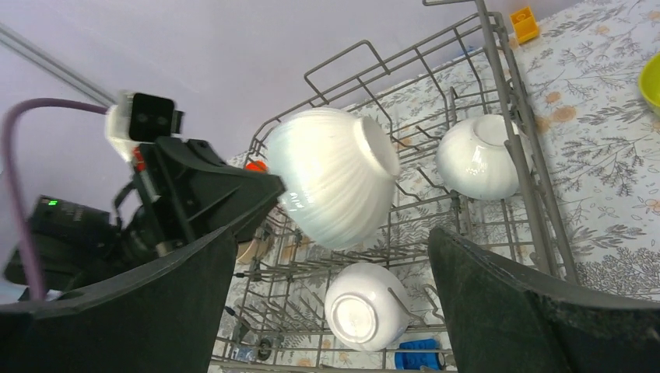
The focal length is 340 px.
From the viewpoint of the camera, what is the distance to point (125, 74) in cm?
81.9

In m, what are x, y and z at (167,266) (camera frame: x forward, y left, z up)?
(0.094, 0.047, -0.021)

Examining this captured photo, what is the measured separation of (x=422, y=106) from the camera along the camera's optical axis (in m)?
0.670

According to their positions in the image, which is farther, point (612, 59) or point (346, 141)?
point (612, 59)

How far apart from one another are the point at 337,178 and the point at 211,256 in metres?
0.115

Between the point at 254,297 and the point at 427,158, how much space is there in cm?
44.5

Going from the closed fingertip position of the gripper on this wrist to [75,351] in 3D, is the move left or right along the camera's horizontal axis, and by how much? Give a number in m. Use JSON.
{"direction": "left", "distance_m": 0.045}

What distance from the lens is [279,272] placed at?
0.650 meters

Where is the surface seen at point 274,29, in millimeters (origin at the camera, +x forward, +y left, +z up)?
(676, 119, 326)

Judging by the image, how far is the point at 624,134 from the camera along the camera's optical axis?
16.69 inches

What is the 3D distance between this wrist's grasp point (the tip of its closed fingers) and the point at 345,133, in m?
0.100

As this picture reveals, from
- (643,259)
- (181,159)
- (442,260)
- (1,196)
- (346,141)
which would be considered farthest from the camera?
(1,196)

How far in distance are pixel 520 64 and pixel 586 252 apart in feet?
1.131

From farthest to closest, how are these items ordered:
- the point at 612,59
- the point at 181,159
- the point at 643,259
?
1. the point at 612,59
2. the point at 643,259
3. the point at 181,159

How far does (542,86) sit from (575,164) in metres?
0.157

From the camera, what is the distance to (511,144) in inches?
9.56

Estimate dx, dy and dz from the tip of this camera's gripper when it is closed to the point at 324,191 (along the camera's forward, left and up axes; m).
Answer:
(0.069, 0.005, 0.018)

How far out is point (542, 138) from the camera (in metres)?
0.487

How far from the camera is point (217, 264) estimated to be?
4.94 inches

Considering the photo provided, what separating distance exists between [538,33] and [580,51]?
0.297 feet

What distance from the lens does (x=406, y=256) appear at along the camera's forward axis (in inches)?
20.59

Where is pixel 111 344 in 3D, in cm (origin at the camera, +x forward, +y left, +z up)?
(6.7, 4.5, -3.1)

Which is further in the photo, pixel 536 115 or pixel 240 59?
pixel 240 59

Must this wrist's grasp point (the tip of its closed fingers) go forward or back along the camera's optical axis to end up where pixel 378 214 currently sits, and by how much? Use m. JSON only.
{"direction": "forward", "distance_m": 0.090}

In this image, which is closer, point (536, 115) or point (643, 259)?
point (643, 259)

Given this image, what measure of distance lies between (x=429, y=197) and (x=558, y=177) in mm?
182

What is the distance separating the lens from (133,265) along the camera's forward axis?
0.285 meters
